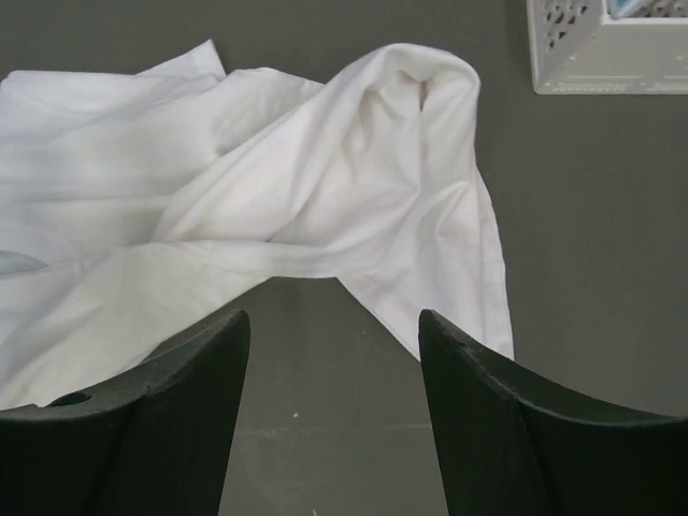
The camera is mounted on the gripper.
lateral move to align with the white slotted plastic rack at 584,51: 17.4 centimeters to the right.
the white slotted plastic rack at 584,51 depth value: 29.4 centimeters.
